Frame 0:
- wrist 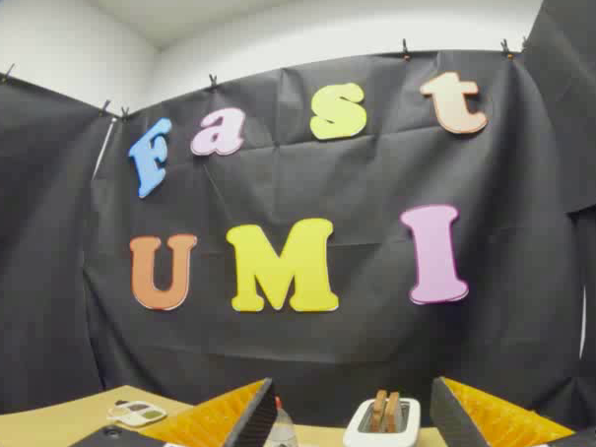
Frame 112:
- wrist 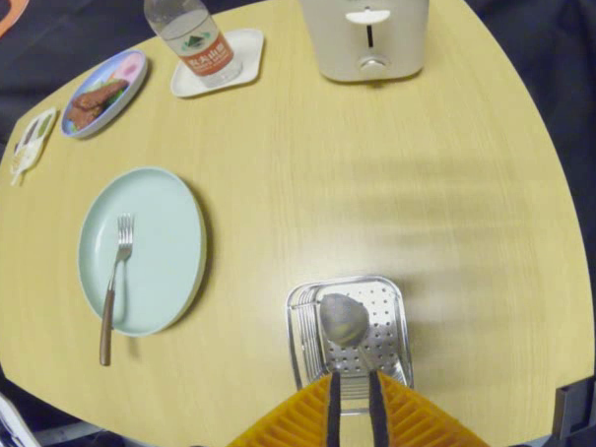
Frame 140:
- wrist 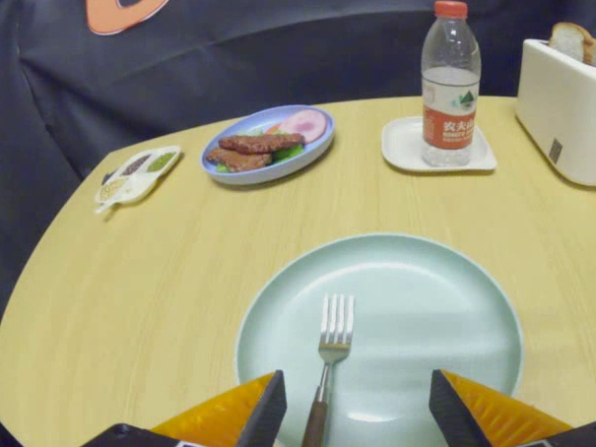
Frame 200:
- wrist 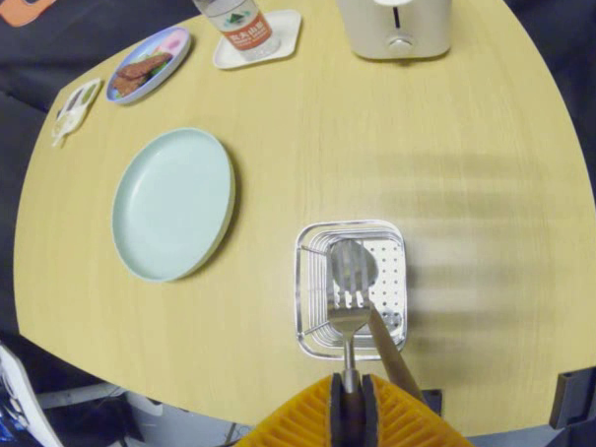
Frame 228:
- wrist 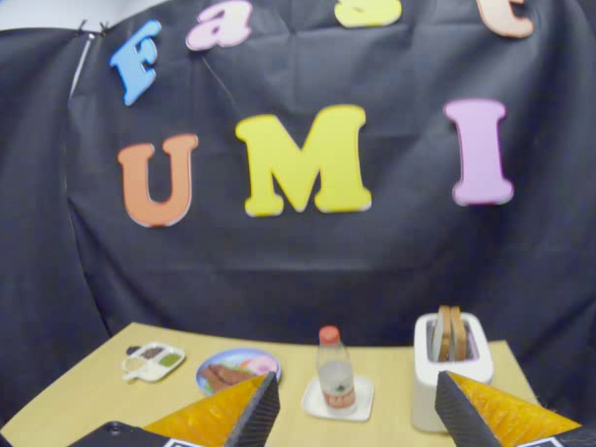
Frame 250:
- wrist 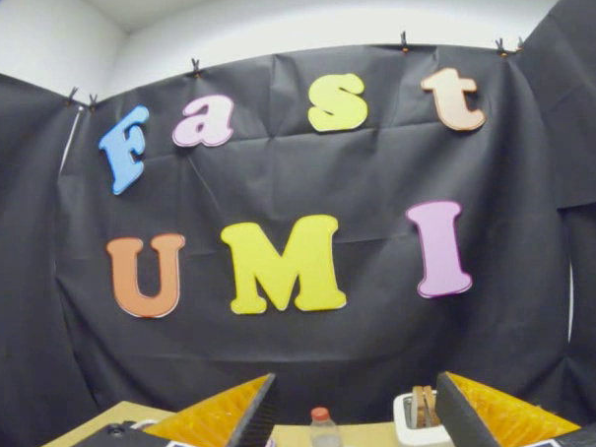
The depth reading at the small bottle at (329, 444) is 42.5 centimeters.
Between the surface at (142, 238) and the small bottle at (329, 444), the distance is 87.1 centimeters.
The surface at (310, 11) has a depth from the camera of 114.7 centimeters.
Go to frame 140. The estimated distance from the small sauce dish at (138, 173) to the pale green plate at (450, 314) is 54.3 centimeters.
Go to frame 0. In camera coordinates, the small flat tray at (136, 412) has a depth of 67.7 centimeters.
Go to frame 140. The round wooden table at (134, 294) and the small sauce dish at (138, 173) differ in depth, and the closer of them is the round wooden table.
